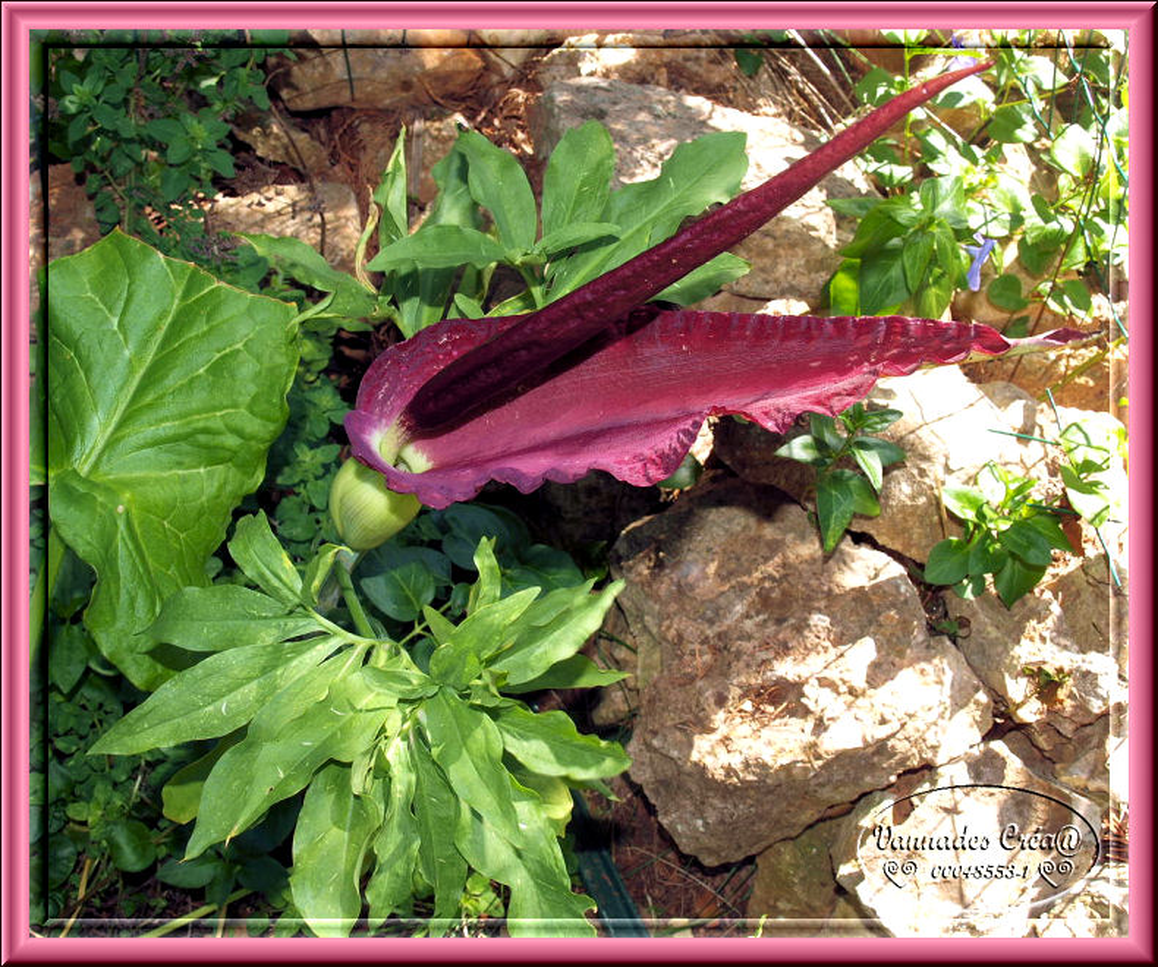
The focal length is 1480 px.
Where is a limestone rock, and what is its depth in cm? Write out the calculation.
Location: (779, 671)
Endpoints: (650, 519), (875, 786)
Apparent span = √((875 - 650)² + (786 - 519)²) = 349 px
Physical span ≈ 20.4 cm
Distance = focal length × physical span / apparent span = 1480 × 20.4 / 349 = 86.5 cm
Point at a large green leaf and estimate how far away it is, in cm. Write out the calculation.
Location: (157, 425)
Endpoints: (135, 680), (170, 262)
Apparent span = √((170 - 135)² + (680 - 262)²) = 419 px
Physical span ≈ 21.1 cm
Distance = focal length × physical span / apparent span = 1480 × 21.1 / 419 = 74.5 cm
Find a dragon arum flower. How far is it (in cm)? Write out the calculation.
Location: (639, 364)
Endpoints: (352, 446), (1079, 334)
Apparent span = √((1079 - 352)² + (446 - 334)²) = 736 px
Physical span ≈ 33.7 cm
Distance = focal length × physical span / apparent span = 1480 × 33.7 / 736 = 67.8 cm
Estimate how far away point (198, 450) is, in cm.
75.0
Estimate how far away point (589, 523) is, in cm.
95.6
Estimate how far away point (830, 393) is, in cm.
65.9
